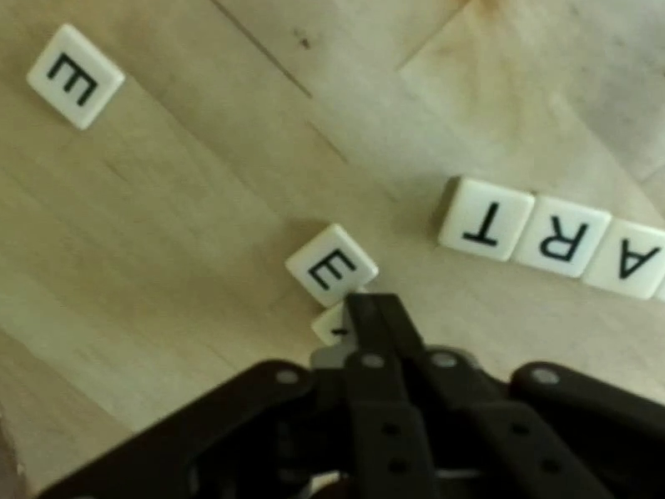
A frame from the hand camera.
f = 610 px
[INFO] the tile at <73, 77> measured width (cm): 1.9
[INFO] sensor-to-tile at <73, 77> distance (cm): 15.2
